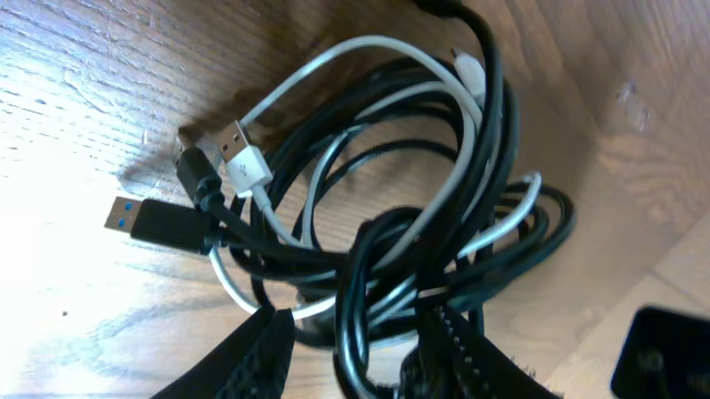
How do I get my jaws over to the black USB plug located at (163, 223)? Need all three directions. Roughly is fine. Say it as you would aloud. left by six centimetres, up by one centimetre, forward by three centimetres
